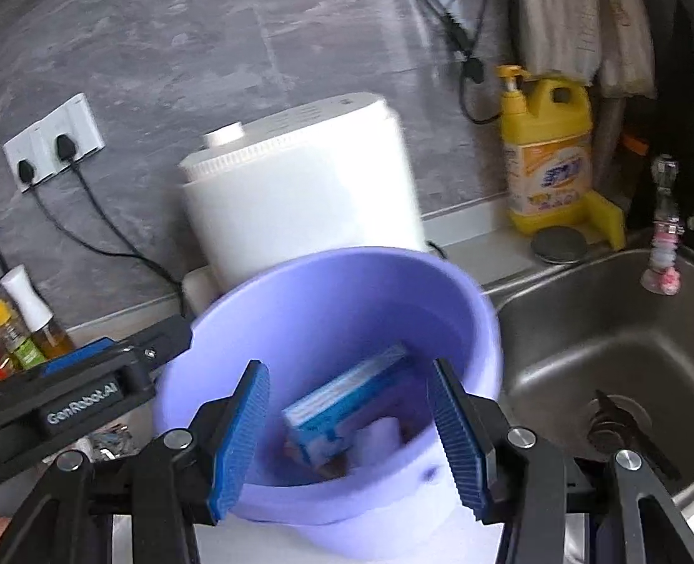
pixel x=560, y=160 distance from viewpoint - 0.44 meters.
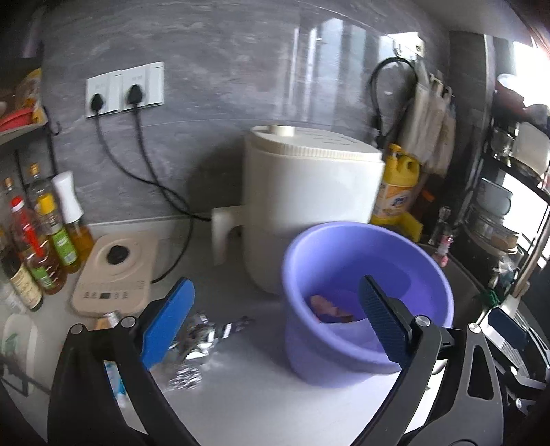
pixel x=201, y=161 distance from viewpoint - 0.41 meters.
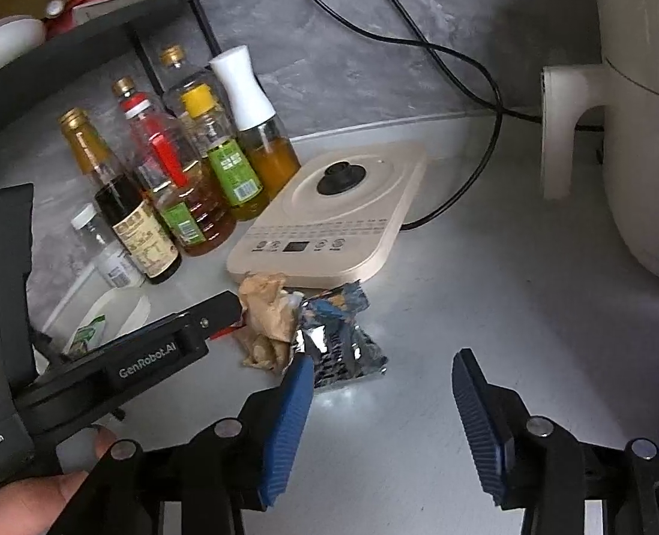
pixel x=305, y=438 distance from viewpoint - 0.22 meters.
